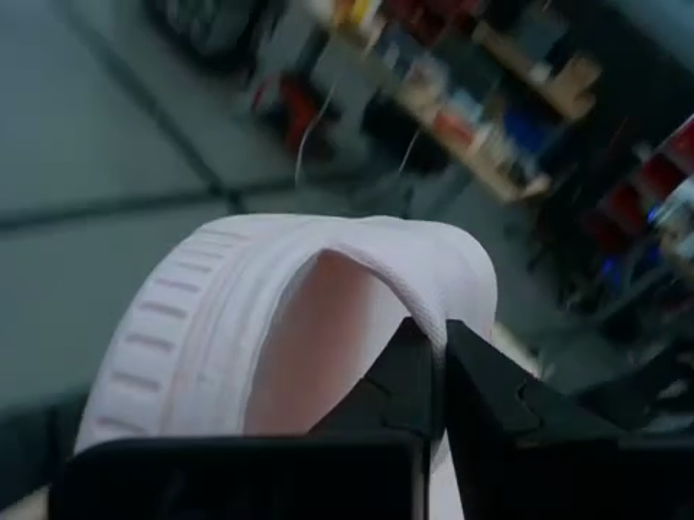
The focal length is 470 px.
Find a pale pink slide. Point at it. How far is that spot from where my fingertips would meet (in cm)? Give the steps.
Where the fingertips would meet: pixel (433, 346), depth ≈ 11.0 cm
Pale pink slide: pixel (273, 302), depth ≈ 9.5 cm
Forward = object depth − fingertip depth = 9.5 − 11.0 = -1.5 cm
Right of the fingertips ≈ -3.4 cm
Down from the fingertips ≈ -1.1 cm
Total distance = √(forward² + right² + down²) = √((-1.5)² + (-3.4)² + (-1.1)²) = 3.9 cm
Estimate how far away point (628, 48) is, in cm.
414.3
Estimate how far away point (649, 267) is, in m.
2.459
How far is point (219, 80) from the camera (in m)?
3.021
